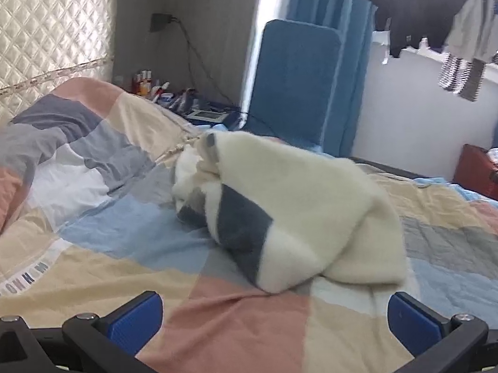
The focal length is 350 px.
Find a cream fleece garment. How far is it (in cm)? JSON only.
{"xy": [300, 205], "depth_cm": 55.0}
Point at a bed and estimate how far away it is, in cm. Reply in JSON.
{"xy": [257, 341], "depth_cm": 40.1}
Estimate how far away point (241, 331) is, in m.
0.41
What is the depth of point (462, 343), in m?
0.08
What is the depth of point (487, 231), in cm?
68.7
